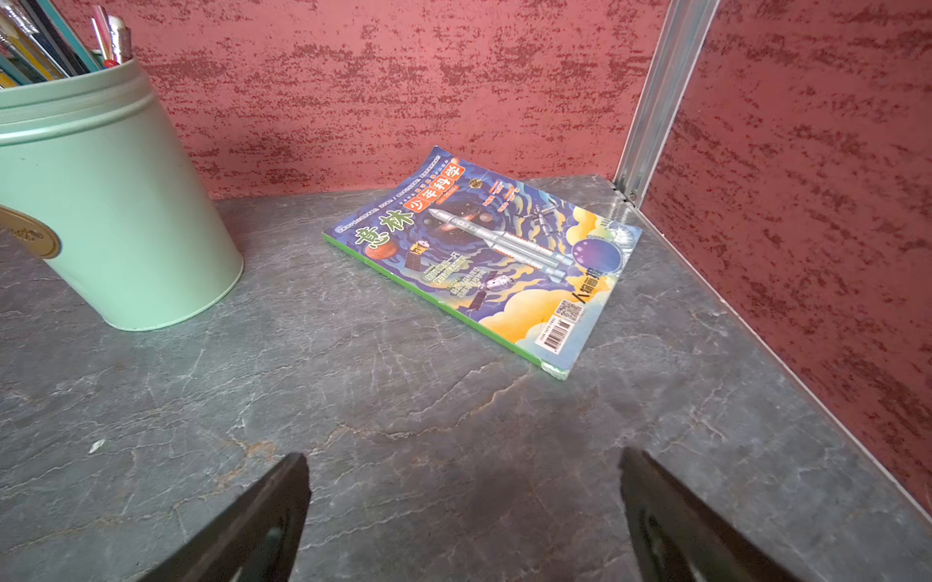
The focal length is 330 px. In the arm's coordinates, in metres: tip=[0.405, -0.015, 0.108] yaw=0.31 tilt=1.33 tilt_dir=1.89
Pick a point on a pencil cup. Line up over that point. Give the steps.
Pencil cup: pixel (105, 204)
Spot straight below the gripper: (465, 559)
Error right in the image ≈ -0.219 m
Error up in the image ≈ 0.138 m
Image right, in the arm's axes = (cos(yaw), sin(yaw)) = (cos(0.31), sin(0.31)) = (0.952, 0.305)
Image up, in the arm's axes = (-sin(yaw), cos(yaw)) = (-0.305, 0.952)
Move = error right × image right + error up × image up = -0.219 × (0.952, 0.305) + 0.138 × (-0.305, 0.952) = (-0.251, 0.065) m
Goal = tip + move = (0.405, -0.015) + (-0.251, 0.065) = (0.154, 0.050) m
Distance to move = √((-0.251)² + 0.065²) = 0.259 m
Already lined up (within 0.02 m)? 0.259 ≥ 0.02, so no
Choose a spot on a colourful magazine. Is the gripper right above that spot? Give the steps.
Colourful magazine: pixel (503, 253)
Spot straight below the gripper: (465, 559)
Error right in the image ≈ 0.036 m
Error up in the image ≈ 0.215 m
Image right, in the arm's axes = (cos(yaw), sin(yaw)) = (cos(0.31), sin(0.31)) = (0.952, 0.305)
Image up, in the arm's axes = (-sin(yaw), cos(yaw)) = (-0.305, 0.952)
Move = error right × image right + error up × image up = 0.036 × (0.952, 0.305) + 0.215 × (-0.305, 0.952) = (-0.031, 0.216) m
Goal = tip + move = (0.405, -0.015) + (-0.031, 0.216) = (0.374, 0.201) m
Distance to move = √((-0.031)² + 0.216²) = 0.218 m
Lined up (within 0.02 m)? 0.218 ≥ 0.02, so no
